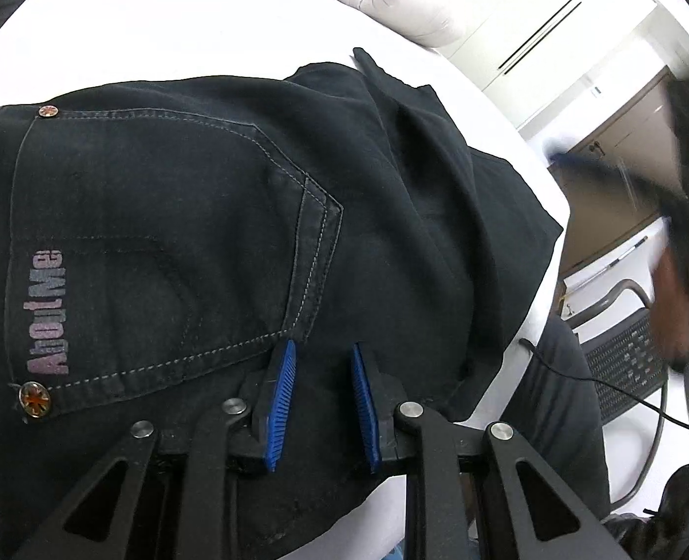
How far away does the black jeans at (242, 231) sit from the point where this was shot in m?
=> 0.115 m
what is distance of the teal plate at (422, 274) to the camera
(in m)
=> No teal plate visible
How far do you reckon pixel (227, 422) is from pixel (261, 411) in m?
=> 0.010 m
Can you tell how far the back pocket at (167, 262) is from the camera in m?
=> 0.095 m
